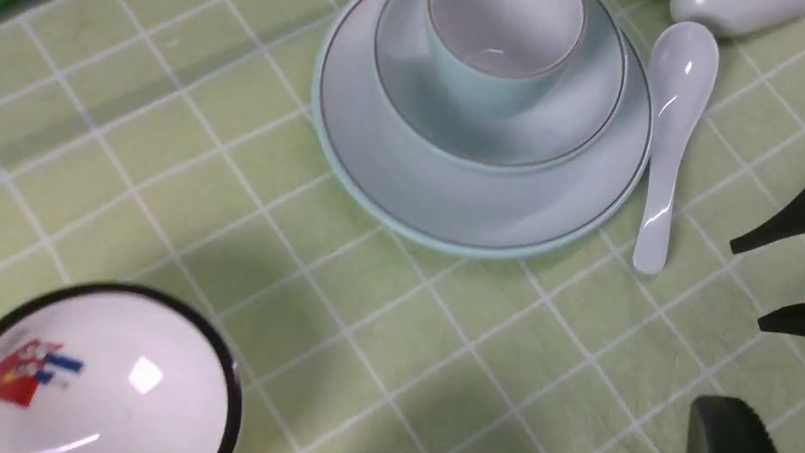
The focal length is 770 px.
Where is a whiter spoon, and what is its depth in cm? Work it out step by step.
Location: (681, 71)
Endpoints: (644, 272), (691, 22)
Size in pixels = √((691 − 644)² + (272 − 22)²) = 254 px
Real size ≈ 14.0 cm
Distance from the camera = focal length × real size ÷ size in pixels = 770 × 14.0 ÷ 254 = 42.4 cm
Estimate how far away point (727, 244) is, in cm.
42.8
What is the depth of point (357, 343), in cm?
38.2
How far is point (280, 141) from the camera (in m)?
0.408
